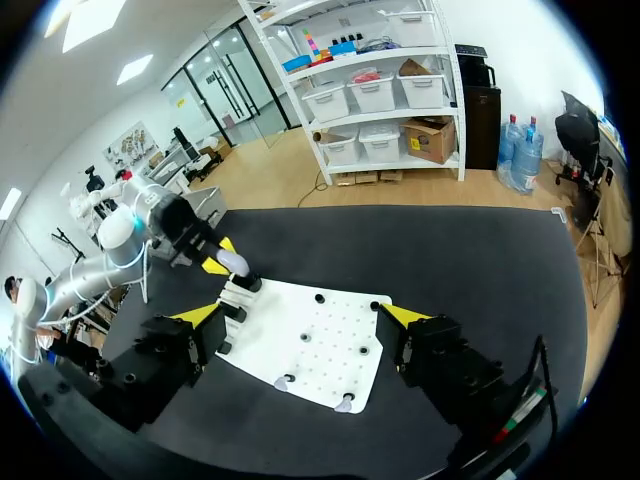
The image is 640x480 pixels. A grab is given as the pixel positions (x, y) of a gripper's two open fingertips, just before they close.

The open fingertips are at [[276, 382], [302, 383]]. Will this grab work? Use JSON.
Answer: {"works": true}

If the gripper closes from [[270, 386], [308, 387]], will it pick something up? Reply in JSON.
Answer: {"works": true}

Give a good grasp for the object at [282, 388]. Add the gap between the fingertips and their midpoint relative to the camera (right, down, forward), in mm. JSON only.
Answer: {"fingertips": [[279, 370], [302, 395]], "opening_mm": 48, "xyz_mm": [-21, 187, 215]}

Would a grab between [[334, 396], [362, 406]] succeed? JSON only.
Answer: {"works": true}

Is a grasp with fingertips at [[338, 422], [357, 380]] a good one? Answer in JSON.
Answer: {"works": true}

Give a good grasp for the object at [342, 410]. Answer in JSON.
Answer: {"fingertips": [[333, 397], [363, 406]]}

